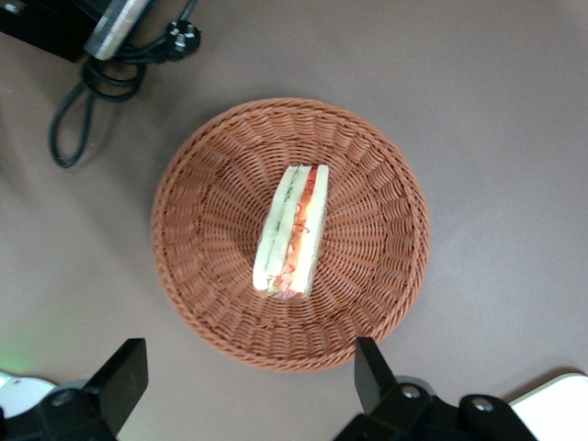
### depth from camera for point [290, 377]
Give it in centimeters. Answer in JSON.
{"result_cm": 45.6}

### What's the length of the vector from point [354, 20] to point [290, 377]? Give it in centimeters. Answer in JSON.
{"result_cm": 43.0}

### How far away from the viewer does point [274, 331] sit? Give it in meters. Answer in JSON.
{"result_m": 0.429}

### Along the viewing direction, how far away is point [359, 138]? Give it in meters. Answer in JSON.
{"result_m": 0.355}

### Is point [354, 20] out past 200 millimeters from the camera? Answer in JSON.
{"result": true}

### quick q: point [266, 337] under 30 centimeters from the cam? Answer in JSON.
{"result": false}

